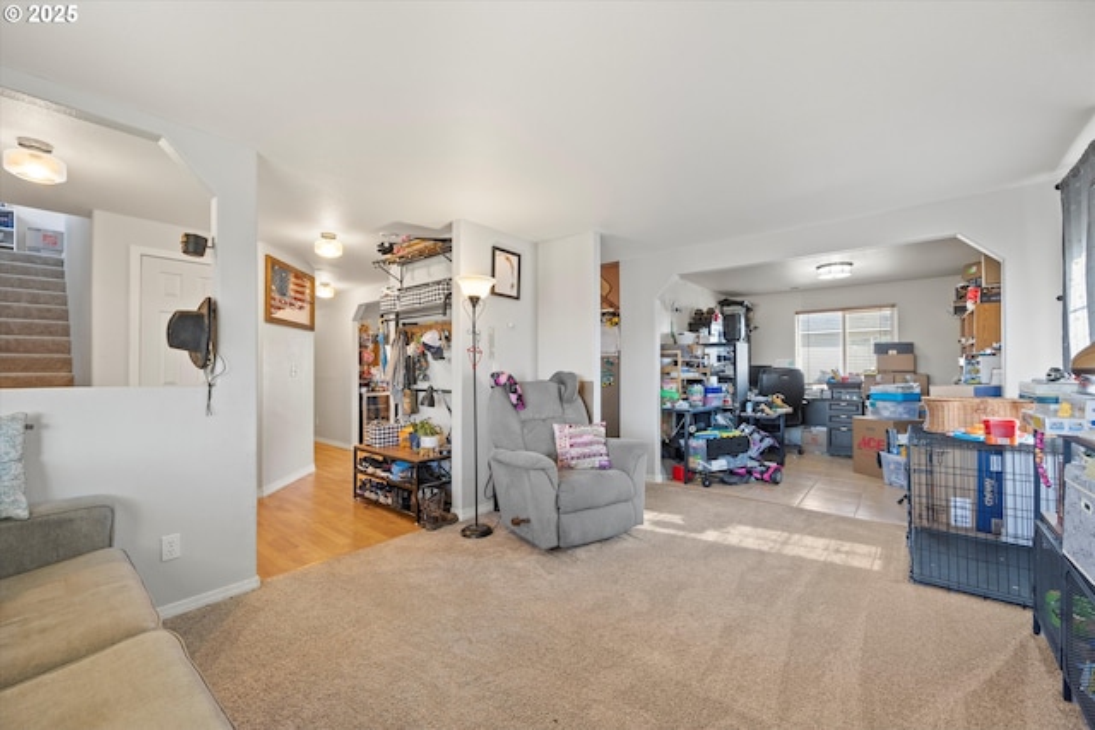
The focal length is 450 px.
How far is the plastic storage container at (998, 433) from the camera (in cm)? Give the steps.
Edges: (983, 431), (1018, 431)
Actual span ~ 17.4 cm
Span in pixels = 1018 - 983 = 35 px
Distance = focal length * actual span / span in pixels = 450 * 17.4 / 35 = 223.7 cm
